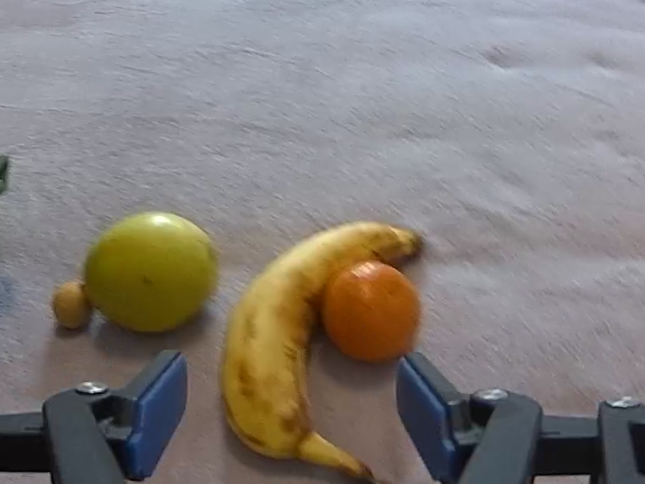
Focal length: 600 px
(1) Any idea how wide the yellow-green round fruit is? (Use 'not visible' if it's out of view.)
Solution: about 64 mm
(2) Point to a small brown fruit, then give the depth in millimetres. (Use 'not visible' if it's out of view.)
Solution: (69, 302), 309 mm
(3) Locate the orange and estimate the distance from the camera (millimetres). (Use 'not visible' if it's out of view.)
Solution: (372, 312), 274 mm
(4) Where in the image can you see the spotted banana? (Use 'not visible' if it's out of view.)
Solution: (279, 332)
